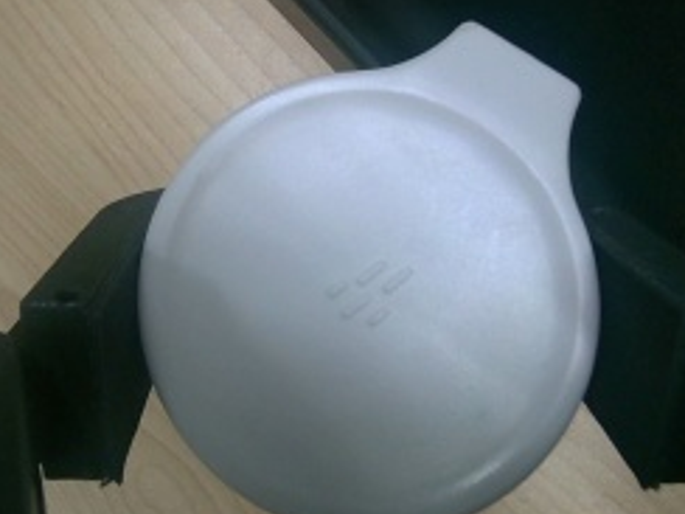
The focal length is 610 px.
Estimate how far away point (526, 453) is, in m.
0.075
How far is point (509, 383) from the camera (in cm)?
7.7
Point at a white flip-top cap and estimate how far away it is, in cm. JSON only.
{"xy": [369, 287], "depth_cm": 8.0}
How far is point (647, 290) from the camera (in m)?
0.073
